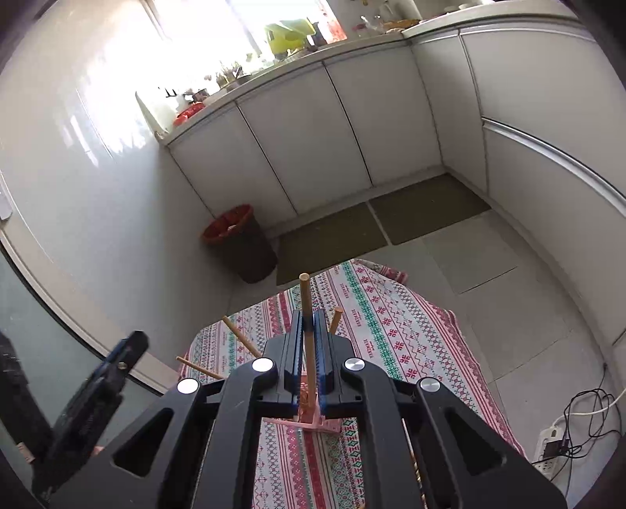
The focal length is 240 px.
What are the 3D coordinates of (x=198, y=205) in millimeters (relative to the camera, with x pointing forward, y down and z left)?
(1090, -266, 549)

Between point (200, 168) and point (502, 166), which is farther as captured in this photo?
point (200, 168)

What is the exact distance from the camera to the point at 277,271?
112.0 cm

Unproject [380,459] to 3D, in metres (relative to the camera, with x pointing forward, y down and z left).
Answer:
(0.039, 0.046, -0.016)

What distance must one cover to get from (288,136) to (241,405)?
1074mm

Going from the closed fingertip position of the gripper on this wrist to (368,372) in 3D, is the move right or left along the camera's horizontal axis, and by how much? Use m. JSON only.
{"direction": "right", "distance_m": 0.019}

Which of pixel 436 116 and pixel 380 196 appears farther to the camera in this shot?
pixel 380 196

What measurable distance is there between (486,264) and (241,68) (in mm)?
1709

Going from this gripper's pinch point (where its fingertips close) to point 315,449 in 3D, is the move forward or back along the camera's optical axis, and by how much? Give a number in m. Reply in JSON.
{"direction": "forward", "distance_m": 0.157}

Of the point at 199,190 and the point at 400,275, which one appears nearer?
the point at 400,275

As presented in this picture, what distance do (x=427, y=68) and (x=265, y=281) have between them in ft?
3.969

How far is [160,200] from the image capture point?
0.829 metres

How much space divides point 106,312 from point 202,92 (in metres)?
1.463

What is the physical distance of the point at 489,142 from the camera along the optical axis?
22.61 inches

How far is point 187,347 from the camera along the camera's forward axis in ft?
2.397

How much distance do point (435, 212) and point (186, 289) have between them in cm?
108.3

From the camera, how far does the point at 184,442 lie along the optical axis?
4.3 cm

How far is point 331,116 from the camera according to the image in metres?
0.906

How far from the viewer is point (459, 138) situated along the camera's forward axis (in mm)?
767

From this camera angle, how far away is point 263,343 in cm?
48.7

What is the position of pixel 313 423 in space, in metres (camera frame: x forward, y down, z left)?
(0.236, 0.193, -0.005)

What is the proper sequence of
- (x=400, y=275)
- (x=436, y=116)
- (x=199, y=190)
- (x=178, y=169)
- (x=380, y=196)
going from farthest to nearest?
(x=380, y=196)
(x=199, y=190)
(x=178, y=169)
(x=436, y=116)
(x=400, y=275)

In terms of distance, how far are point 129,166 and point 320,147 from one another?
0.814 meters

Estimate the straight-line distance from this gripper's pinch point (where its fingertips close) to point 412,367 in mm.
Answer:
289

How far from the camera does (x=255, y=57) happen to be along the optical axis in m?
1.133

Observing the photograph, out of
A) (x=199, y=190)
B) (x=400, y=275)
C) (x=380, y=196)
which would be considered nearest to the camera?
(x=400, y=275)

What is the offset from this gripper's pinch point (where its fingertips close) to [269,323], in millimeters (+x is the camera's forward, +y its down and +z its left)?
(386, 107, 88)
